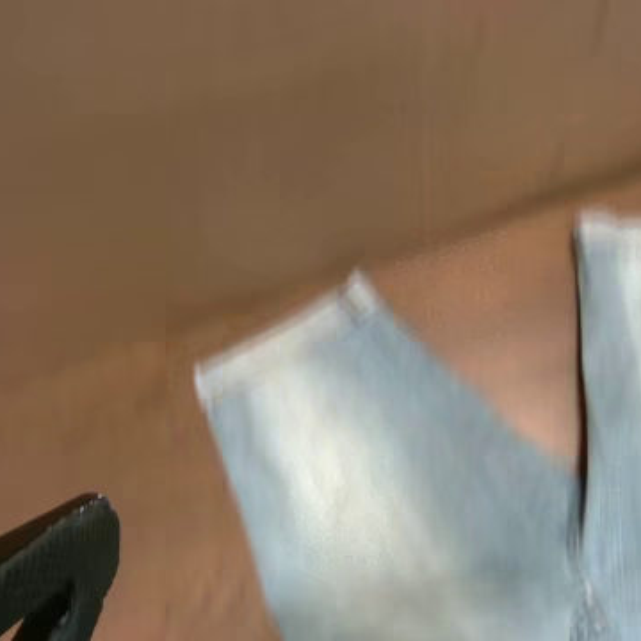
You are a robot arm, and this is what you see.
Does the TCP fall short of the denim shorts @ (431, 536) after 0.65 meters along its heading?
no

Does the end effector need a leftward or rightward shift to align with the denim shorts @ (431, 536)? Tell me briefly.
Right, I think.

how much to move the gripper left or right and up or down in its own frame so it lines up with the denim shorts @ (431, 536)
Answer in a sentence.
The gripper should go 0.030 meters to the right and 0.295 meters down.

